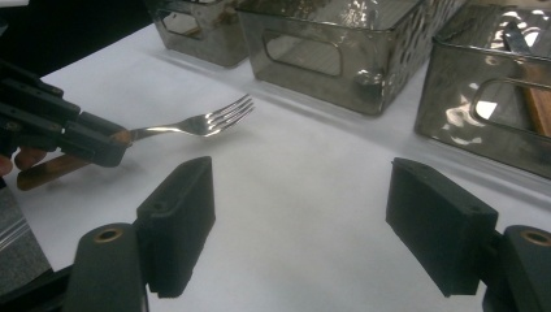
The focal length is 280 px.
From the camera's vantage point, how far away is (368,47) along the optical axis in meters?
0.20

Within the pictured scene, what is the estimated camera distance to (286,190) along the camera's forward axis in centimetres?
20.8

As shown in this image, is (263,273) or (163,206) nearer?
(163,206)

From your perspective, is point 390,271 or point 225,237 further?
point 225,237

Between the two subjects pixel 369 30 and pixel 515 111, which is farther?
pixel 515 111

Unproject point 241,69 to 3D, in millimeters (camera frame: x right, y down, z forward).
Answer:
(-41, -104, 339)

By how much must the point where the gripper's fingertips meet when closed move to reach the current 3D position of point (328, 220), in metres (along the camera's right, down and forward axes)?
(0.026, 0.036, 0.073)

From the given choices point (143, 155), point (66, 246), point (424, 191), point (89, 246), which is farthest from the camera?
point (143, 155)

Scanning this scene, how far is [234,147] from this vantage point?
24.8 cm

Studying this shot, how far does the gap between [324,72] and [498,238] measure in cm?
21.1

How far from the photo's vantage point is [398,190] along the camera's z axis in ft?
0.31

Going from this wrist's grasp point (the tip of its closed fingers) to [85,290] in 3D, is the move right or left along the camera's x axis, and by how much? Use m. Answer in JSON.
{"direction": "left", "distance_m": 0.042}

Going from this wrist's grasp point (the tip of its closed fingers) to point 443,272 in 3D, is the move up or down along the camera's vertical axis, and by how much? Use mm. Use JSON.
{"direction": "down", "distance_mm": 24}

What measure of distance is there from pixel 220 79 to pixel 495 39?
30.1cm

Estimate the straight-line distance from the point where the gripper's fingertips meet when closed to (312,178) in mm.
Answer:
102

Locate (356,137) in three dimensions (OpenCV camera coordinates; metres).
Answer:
(0.067, -0.016, 0.233)

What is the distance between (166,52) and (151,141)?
0.19 metres

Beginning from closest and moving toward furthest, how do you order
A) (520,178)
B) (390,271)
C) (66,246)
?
(390,271) < (520,178) < (66,246)

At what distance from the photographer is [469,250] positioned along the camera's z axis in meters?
0.07

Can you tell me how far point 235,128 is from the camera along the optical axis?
266 millimetres

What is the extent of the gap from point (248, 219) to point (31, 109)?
18.6 cm

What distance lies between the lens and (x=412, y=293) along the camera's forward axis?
0.489ft

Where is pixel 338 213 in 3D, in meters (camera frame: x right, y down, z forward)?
(0.042, 0.038, 0.188)

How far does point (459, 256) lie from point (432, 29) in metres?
0.25

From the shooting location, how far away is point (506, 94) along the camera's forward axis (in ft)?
0.74

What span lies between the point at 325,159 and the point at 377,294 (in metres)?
0.10

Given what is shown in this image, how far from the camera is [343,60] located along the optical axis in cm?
22.1
